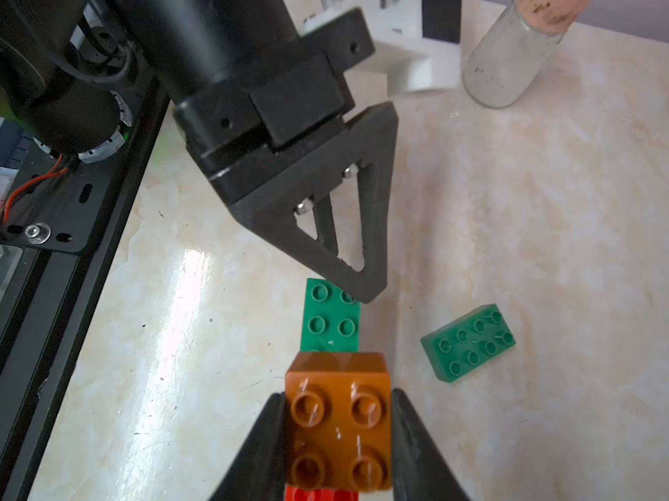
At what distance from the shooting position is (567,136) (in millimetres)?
320

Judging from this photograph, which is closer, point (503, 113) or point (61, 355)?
point (61, 355)

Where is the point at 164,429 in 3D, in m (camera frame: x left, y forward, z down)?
(0.118, 0.215, 0.117)

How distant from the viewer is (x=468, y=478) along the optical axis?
226mm

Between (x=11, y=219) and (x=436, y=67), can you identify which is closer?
(x=436, y=67)

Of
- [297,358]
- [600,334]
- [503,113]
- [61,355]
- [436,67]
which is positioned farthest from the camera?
[503,113]

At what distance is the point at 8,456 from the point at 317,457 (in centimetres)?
24.9

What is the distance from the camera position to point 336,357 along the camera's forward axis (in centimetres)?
10.4

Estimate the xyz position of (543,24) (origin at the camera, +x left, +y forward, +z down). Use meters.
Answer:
(-0.168, 0.232, -0.169)

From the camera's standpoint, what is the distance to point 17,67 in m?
0.156

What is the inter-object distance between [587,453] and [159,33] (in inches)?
14.42

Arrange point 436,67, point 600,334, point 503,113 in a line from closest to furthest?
point 436,67, point 600,334, point 503,113

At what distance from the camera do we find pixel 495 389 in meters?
0.244

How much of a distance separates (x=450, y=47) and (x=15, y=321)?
334mm

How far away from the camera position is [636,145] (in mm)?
327

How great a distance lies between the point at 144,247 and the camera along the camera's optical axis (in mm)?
246

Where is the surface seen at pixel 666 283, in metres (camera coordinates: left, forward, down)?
(-0.323, 0.286, 0.030)

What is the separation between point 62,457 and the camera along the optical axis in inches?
8.11

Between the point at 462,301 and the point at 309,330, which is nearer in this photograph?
the point at 309,330

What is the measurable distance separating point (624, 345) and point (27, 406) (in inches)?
18.61

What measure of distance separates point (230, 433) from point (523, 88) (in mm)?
388

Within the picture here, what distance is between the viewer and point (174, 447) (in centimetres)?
21.3

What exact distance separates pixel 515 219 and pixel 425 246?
0.098m
